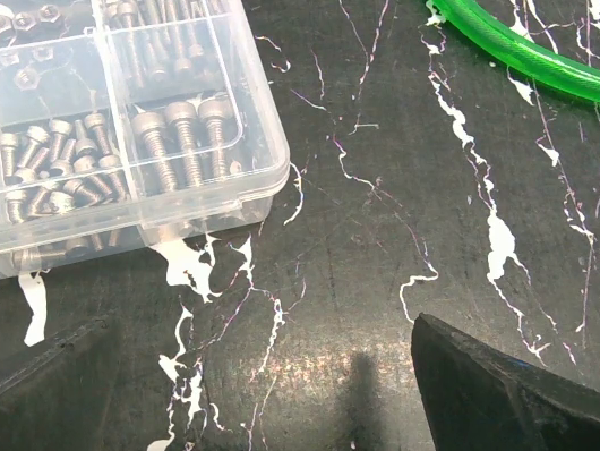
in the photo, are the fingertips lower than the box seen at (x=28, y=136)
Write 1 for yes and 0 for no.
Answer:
1.
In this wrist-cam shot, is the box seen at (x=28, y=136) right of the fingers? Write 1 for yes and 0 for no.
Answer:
0
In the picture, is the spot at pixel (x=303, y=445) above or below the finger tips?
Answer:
Below.
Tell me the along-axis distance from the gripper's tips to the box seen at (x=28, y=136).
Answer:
Approximately 2.0 in.
